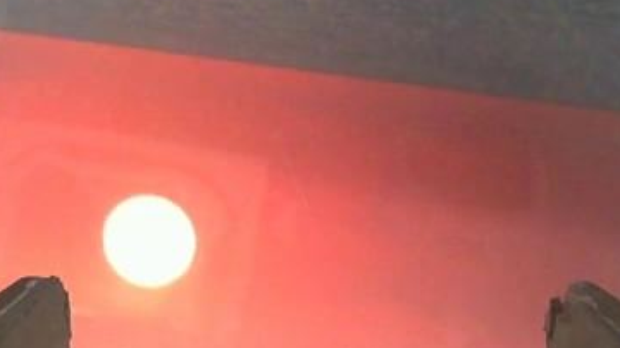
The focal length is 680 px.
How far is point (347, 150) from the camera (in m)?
0.170
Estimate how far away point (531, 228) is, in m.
0.158
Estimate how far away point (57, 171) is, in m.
0.185
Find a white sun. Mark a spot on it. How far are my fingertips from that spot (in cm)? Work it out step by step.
Where the fingertips would meet: pixel (309, 317), depth ≈ 9.5 cm
White sun: pixel (148, 240), depth ≈ 17.8 cm
Forward = object depth - fingertip depth = 17.8 - 9.5 = 8.3 cm
Right of the fingertips ≈ -4.2 cm
Down from the fingertips ≈ 0.9 cm
Total distance = sqrt(forward^2 + right^2 + down^2) = sqrt(8.3^2 + (-4.2)^2 + 0.9^2) = 9.3 cm
